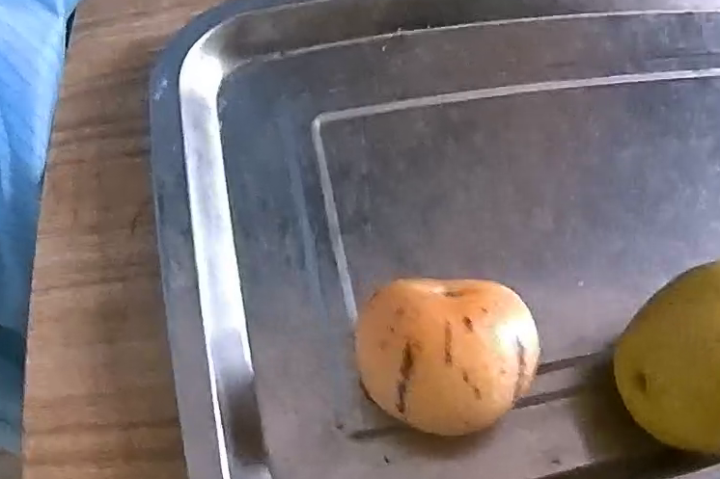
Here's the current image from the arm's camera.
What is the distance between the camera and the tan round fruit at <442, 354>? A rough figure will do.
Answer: 18 cm.
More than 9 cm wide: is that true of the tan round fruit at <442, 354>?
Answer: No.
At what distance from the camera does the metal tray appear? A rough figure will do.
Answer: 24 cm.
